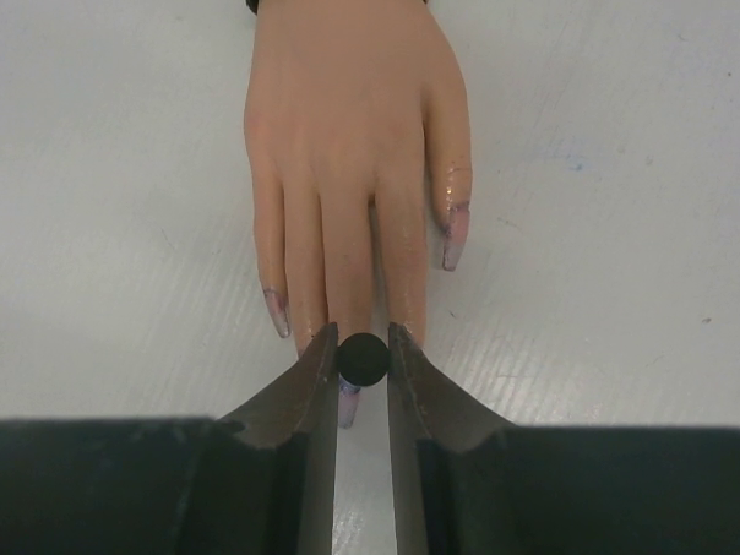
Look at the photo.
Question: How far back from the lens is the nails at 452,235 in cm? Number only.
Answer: 18.0

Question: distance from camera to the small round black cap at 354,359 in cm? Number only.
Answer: 12.8

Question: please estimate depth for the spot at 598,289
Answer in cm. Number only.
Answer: 18.8

